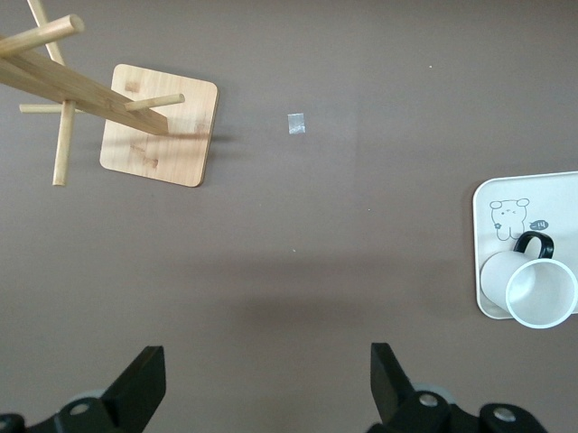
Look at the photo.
How far is pixel [492, 208] from me, looking through this camera? Roughly is fine.

0.53 metres.

Is pixel [243, 42] out past 1 metre from the camera? Yes or no?

No.

Taking depth into account, what's the distance between pixel [112, 336] and pixel [186, 148]? Roughly is fine.

0.33 metres.

Would you say pixel [380, 154] lies more than 0.3 metres from where the camera is? Yes or no?

Yes.

I'd like the distance from the camera to pixel [112, 336]. Roughly is fine.

0.57 metres.

